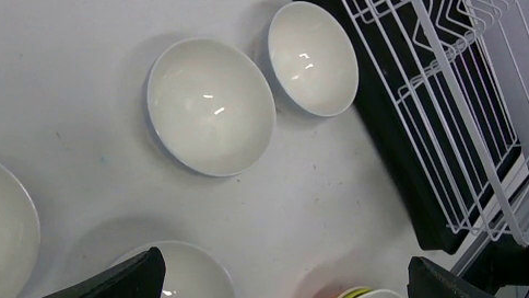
What forward distance along the approach axis separates the fingertips from the white bowl at [211, 111] (inches)? Round it. Format: JSON -> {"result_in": 10}
Is the white bowl at [211, 111] leftward or rightward of the gripper? Format: JSON -> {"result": "left"}
